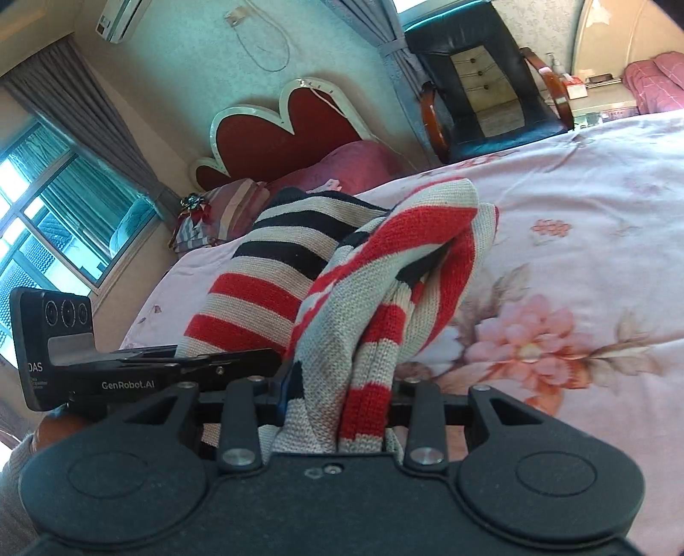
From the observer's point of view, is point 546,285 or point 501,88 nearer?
point 546,285

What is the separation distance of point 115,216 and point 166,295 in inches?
128.93

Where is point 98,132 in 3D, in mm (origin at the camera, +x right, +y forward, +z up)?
(-1763, 1667, 1188)

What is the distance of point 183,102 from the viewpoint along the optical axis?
5.998 ft

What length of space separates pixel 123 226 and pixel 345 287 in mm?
2966

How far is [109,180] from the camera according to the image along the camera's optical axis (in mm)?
2975

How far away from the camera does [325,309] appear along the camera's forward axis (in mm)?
103

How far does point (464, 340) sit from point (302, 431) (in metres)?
0.189

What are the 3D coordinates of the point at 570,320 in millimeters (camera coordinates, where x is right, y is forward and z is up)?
(172, 186, -21)

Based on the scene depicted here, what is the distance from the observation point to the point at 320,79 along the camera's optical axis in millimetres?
1439

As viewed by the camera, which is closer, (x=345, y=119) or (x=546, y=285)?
(x=546, y=285)

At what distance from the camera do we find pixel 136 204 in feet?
7.871

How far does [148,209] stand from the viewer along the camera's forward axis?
2335 millimetres

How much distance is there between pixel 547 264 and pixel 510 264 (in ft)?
0.115

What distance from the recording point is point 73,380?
0.125 metres

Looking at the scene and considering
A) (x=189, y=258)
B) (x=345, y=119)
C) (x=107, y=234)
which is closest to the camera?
(x=189, y=258)

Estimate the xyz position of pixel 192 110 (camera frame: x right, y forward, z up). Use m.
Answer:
(-1.032, 1.874, 1.310)

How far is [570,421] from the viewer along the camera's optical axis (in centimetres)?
14.7

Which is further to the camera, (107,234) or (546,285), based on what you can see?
(107,234)

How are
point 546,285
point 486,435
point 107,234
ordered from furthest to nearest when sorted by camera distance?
point 107,234 > point 546,285 > point 486,435

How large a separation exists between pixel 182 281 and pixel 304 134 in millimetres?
1314

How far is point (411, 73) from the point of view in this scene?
1.170 meters

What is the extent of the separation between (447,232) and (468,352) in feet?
0.479
